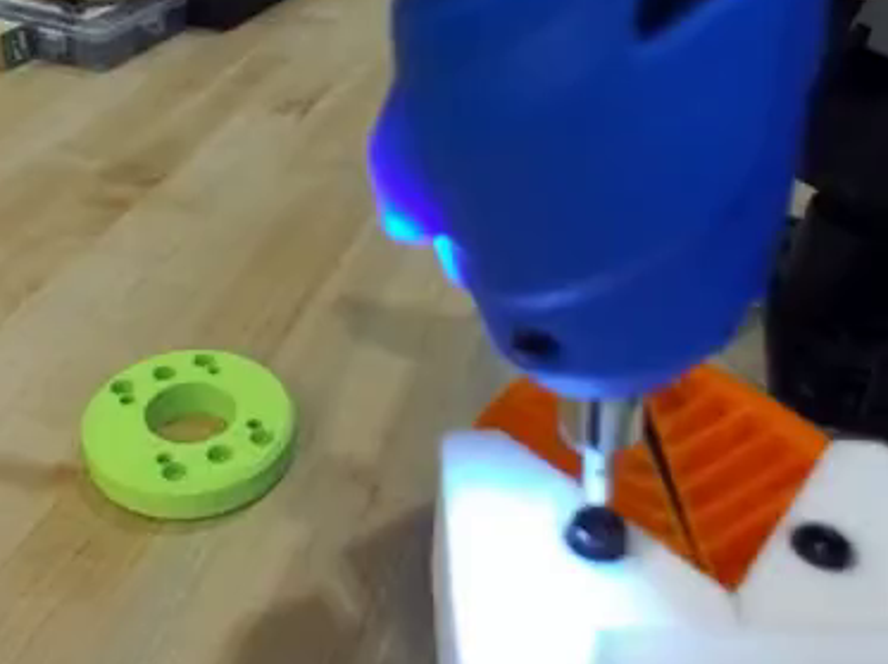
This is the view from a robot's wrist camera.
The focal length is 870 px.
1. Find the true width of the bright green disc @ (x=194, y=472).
3.4 inches.
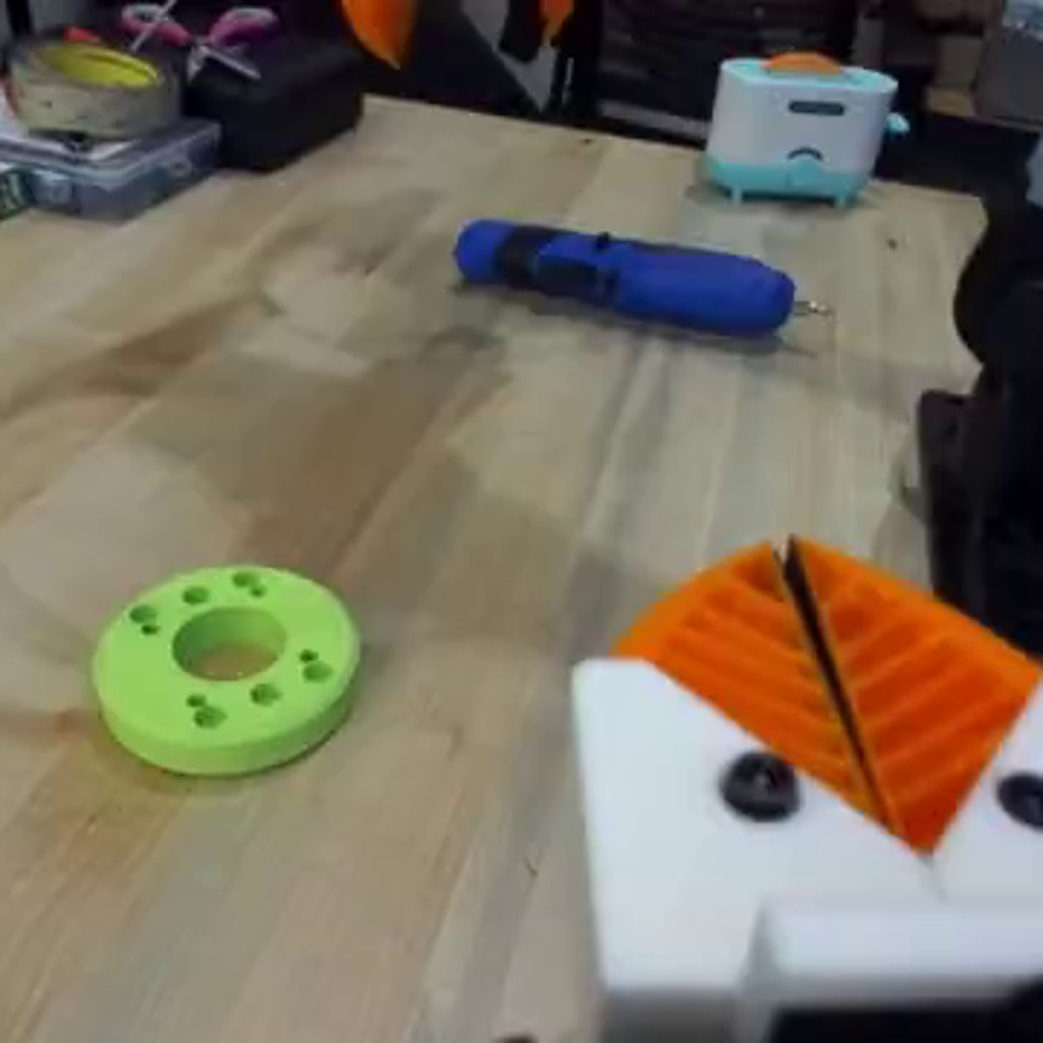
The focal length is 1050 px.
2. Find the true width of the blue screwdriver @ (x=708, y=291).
1.7 inches.
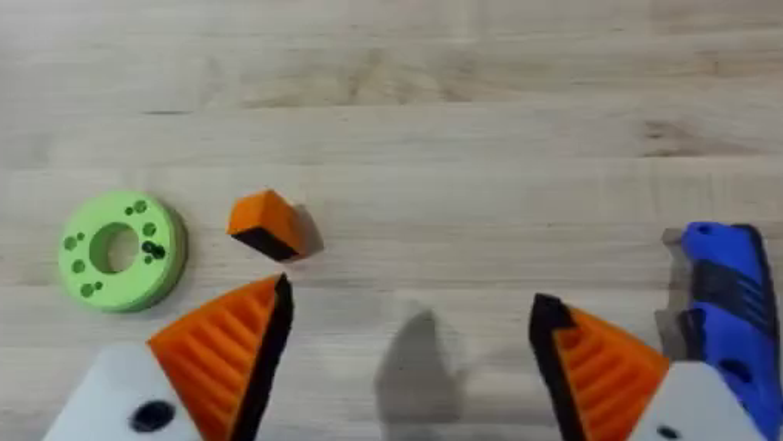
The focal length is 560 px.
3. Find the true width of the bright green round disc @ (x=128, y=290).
3.6 inches.
